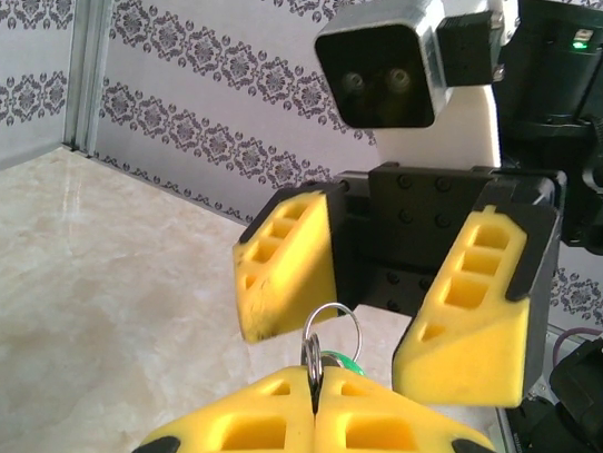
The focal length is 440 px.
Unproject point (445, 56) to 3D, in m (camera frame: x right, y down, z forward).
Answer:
(0.048, -0.056, 0.144)

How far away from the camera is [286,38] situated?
0.644 meters

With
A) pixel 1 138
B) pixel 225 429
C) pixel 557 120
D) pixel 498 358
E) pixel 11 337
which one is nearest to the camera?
pixel 225 429

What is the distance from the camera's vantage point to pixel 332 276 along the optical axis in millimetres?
188

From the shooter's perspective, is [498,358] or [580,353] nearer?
[498,358]

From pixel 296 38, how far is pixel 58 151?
40.4 centimetres

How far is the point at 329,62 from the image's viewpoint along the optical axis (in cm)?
16.2

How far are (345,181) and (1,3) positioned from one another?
1.874ft

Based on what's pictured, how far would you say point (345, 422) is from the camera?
0.070 metres

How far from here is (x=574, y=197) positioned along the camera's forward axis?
226mm

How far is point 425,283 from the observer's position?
186 millimetres

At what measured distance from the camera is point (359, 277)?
20.6 centimetres

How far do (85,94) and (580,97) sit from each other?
2.399ft

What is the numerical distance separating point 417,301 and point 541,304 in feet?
0.232

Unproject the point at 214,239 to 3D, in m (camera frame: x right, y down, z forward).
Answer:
(-0.123, 0.019, 0.620)

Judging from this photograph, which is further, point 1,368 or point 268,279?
point 1,368

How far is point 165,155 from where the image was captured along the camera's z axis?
2.505 feet

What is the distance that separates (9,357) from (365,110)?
0.370m

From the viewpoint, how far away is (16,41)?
22.95 inches

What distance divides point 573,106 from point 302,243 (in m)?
0.149

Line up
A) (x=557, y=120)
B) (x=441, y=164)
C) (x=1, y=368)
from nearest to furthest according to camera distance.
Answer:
1. (x=441, y=164)
2. (x=557, y=120)
3. (x=1, y=368)

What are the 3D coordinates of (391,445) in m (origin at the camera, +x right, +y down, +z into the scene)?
(0.015, 0.037, 0.072)

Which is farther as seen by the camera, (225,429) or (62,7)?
(62,7)
